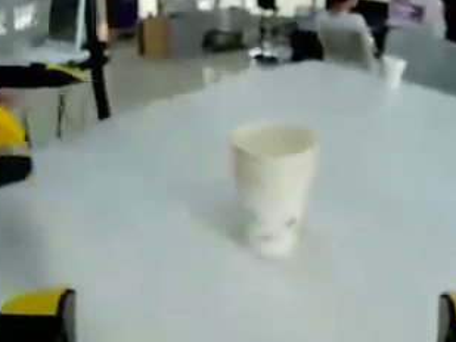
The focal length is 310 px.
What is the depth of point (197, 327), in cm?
22.4
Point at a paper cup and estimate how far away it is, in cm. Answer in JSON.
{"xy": [278, 211], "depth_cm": 27.4}
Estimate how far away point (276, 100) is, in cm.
72.7
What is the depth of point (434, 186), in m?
0.407
